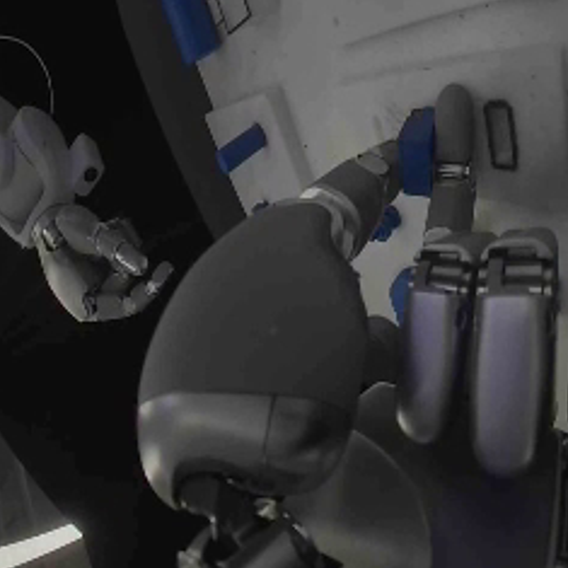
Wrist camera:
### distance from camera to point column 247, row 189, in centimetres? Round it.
It's 33 centimetres away.

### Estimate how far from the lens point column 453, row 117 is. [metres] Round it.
Looks like 0.10 metres.

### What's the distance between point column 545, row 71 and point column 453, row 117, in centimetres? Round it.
Roughly 4 centimetres.

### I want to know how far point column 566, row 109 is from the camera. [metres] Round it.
I'd estimate 0.07 metres.

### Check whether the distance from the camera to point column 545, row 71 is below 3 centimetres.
no

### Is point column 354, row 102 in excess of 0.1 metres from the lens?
yes

